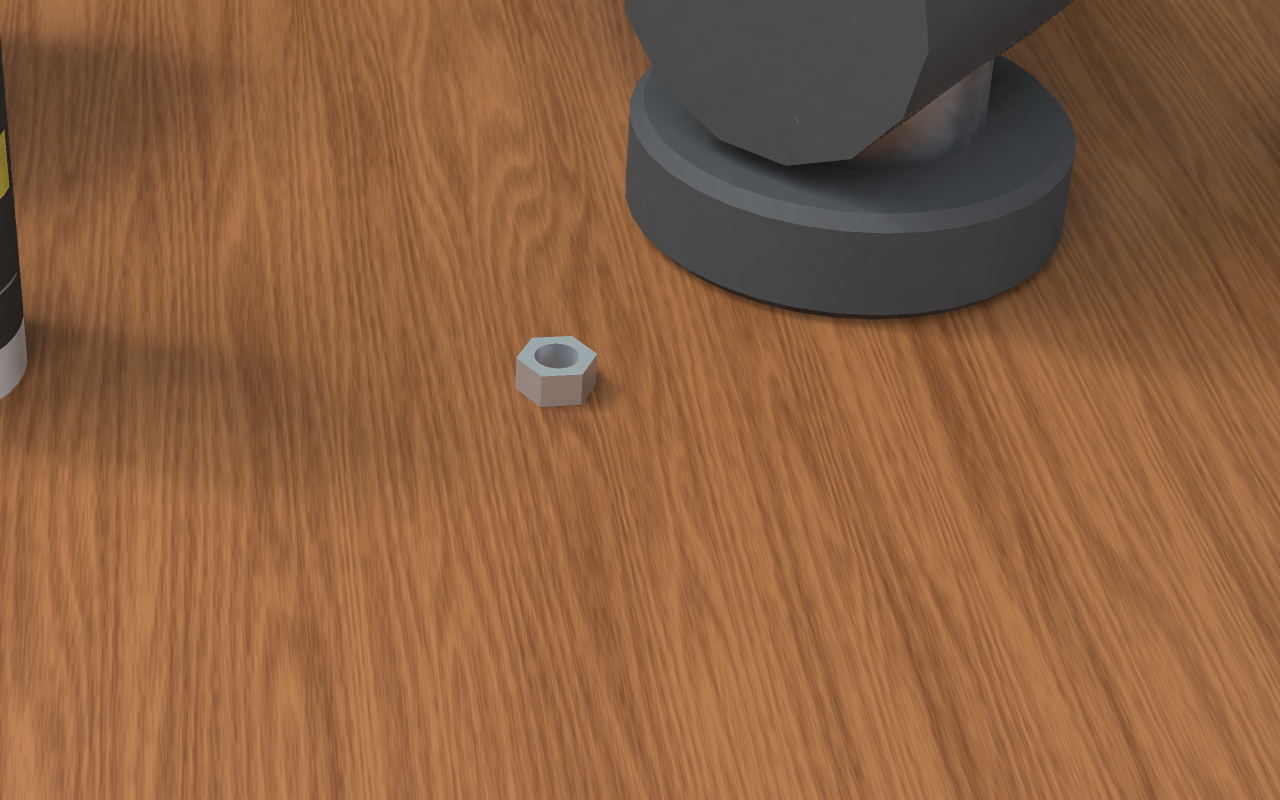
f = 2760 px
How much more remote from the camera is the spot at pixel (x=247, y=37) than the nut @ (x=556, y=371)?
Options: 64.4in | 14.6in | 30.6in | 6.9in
6.9in

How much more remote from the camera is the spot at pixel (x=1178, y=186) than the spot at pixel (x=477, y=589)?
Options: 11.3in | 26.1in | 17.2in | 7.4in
7.4in

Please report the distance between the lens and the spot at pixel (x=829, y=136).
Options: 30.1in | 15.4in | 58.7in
30.1in

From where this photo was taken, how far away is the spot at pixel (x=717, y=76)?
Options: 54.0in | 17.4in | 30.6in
30.6in

